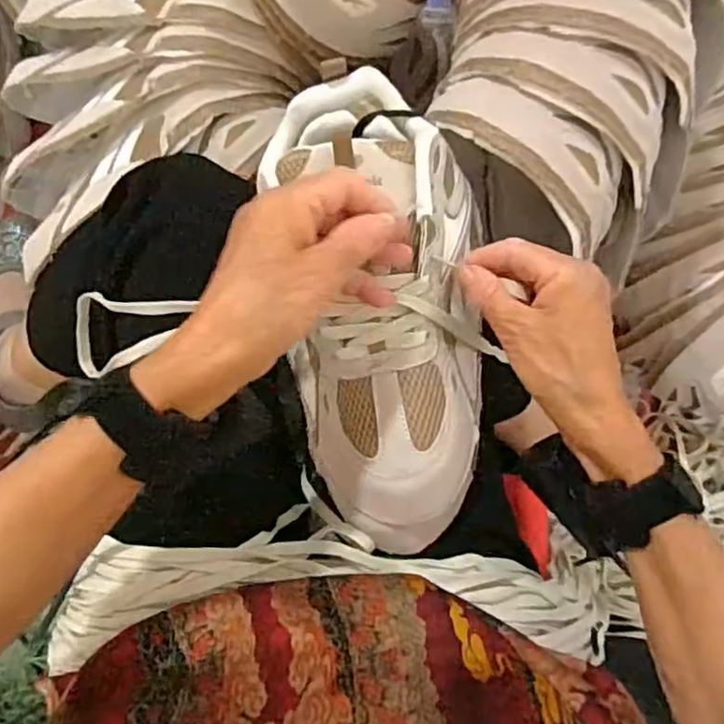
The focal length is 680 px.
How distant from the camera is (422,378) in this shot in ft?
1.253

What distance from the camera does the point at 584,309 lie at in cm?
34.1

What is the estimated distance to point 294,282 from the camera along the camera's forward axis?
0.287m

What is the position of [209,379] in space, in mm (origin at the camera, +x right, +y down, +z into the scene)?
(-65, 7, 282)

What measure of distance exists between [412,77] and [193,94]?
0.629 ft

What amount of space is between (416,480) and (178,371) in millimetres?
155

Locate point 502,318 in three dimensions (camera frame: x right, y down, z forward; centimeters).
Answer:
(7.3, -2.3, 36.1)

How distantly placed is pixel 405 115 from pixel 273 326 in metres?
0.204

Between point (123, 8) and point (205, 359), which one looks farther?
point (123, 8)

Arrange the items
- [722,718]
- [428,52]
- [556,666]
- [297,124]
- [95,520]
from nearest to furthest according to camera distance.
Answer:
[95,520], [722,718], [556,666], [297,124], [428,52]

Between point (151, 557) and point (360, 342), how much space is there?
0.177 meters

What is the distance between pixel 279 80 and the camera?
480mm

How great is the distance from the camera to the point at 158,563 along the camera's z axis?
393 millimetres

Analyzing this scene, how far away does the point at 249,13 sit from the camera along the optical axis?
1.501 ft

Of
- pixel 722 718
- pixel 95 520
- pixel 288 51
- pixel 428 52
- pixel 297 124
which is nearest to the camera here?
pixel 95 520

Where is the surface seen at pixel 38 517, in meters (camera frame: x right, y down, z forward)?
(-0.128, 0.061, 0.262)

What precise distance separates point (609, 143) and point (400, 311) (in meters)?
0.162

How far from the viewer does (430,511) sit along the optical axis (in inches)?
15.12

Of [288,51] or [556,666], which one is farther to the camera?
[288,51]

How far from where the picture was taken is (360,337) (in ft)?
1.255

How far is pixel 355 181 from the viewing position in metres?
0.321

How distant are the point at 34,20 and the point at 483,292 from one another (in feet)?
1.370

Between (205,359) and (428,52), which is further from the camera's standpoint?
(428,52)
